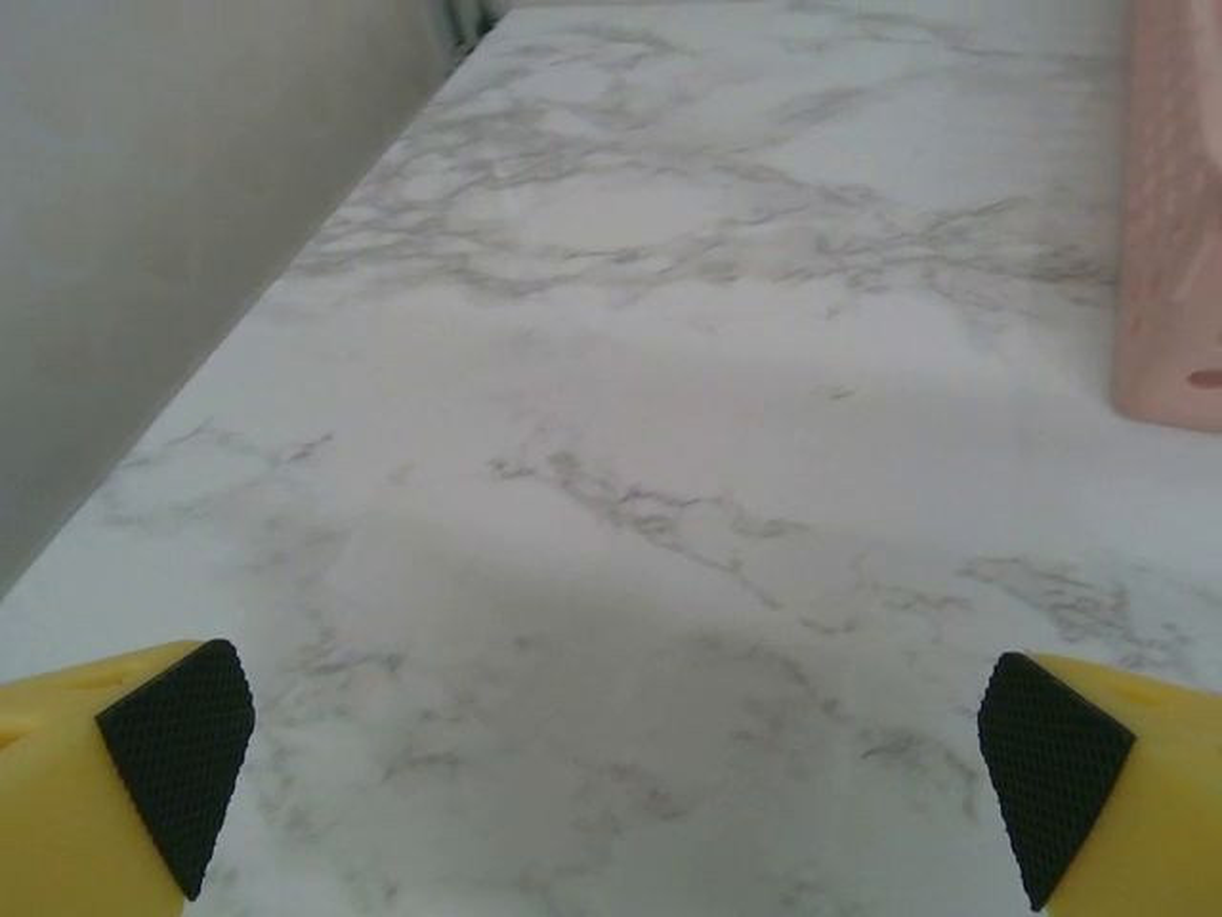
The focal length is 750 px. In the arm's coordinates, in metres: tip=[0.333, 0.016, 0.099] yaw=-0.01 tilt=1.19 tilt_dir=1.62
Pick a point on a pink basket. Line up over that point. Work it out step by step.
Pink basket: at (1169, 339)
Spot straight below the gripper: (677, 843)
Error right in the image ~ 0.130 m
Error up in the image ~ 0.103 m
Image right, in the arm's axes = (cos(yaw), sin(yaw)) = (cos(-0.01), sin(-0.01)) = (1.000, -0.010)
Image up, in the arm's axes = (-sin(yaw), cos(yaw)) = (0.010, 1.000)
Move = error right * image right + error up * image up = 0.130 * (1.000, -0.010) + 0.103 * (0.010, 1.000) = (0.131, 0.102) m
Goal = tip + move = (0.333, 0.016) + (0.131, 0.102) = (0.464, 0.118) m
Distance to move = sqrt(0.131**2 + 0.102**2) = 0.166 m
Already lined up (within 0.02 m)? 0.166 >= 0.02, so no
